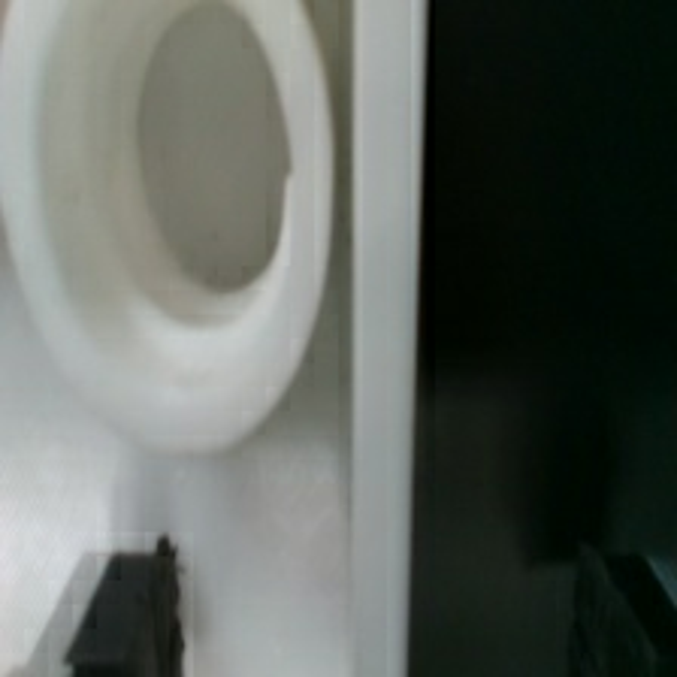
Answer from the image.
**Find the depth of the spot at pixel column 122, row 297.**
Approximately 8.0 cm.

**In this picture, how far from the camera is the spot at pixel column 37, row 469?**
Approximately 8.7 cm.

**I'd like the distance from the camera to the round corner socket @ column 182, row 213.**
It's roughly 8.2 cm from the lens.

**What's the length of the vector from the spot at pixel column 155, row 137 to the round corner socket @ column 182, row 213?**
Looks like 0.8 cm.

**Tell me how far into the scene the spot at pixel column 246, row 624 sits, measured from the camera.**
9.4 cm.

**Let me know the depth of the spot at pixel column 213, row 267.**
Roughly 8.4 cm from the viewpoint.

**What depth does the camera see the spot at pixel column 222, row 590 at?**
Maybe 9.3 cm.

